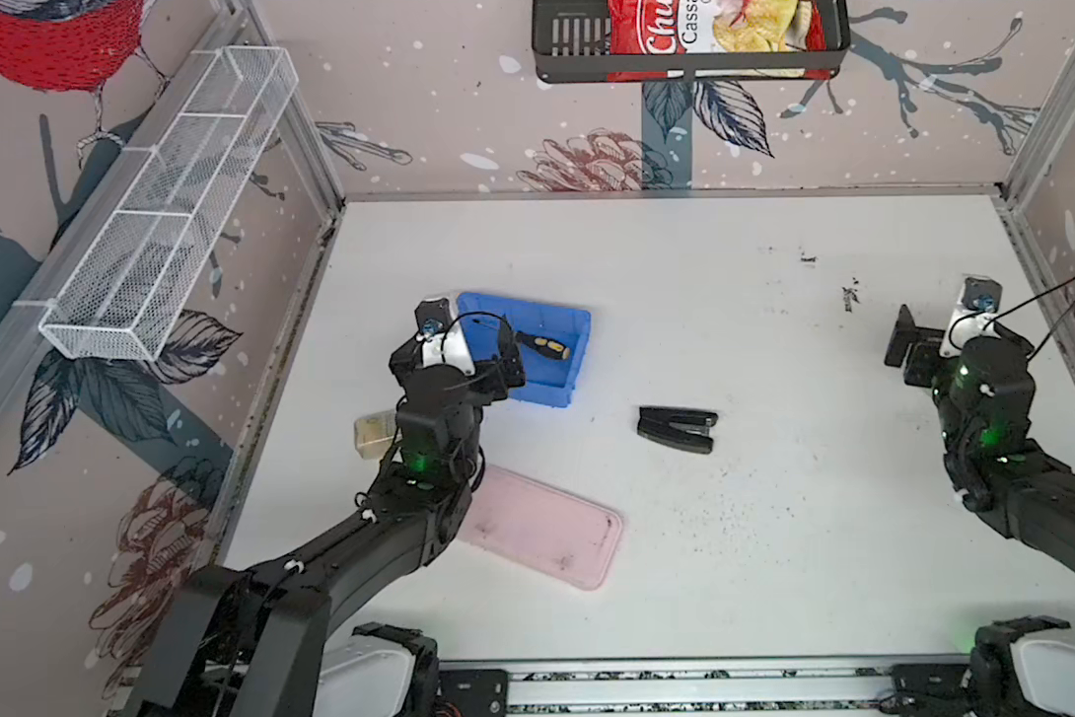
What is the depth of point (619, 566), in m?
0.845
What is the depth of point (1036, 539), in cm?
60.1
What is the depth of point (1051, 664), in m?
0.602
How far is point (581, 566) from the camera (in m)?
0.818
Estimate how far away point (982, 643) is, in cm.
69.5
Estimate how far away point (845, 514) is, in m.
0.884
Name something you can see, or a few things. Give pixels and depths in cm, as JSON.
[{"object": "black stapler", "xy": [689, 431], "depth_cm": 93.3}]
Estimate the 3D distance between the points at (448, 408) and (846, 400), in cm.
62.1
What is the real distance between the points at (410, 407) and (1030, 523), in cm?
54.6
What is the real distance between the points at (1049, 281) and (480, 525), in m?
0.960
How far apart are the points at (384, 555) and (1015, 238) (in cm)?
107.6
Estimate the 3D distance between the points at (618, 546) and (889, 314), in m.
0.528
